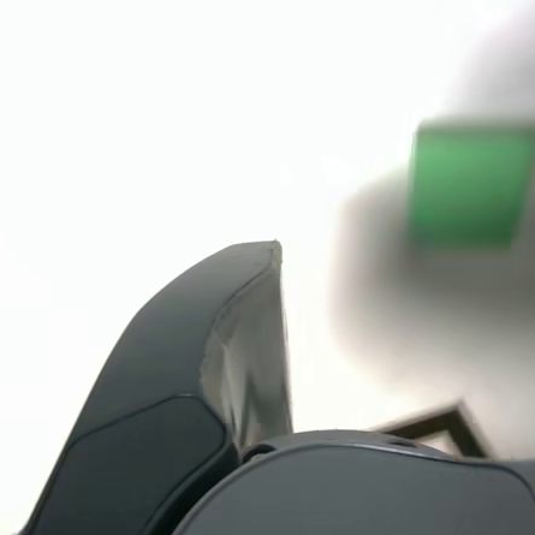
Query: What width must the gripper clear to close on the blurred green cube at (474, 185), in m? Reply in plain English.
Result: The physical width of the blurred green cube at (474, 185) comes out to 0.049 meters.
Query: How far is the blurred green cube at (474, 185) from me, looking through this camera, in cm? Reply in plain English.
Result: The distance from the camera to the blurred green cube at (474, 185) is 20.4 centimeters.
